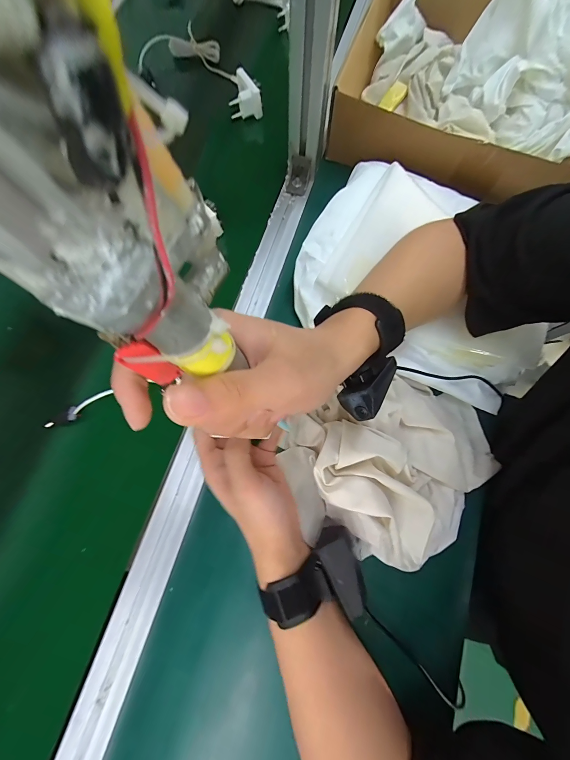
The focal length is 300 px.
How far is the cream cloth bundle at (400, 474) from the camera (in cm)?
30.3
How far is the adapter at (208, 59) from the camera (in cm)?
49.3
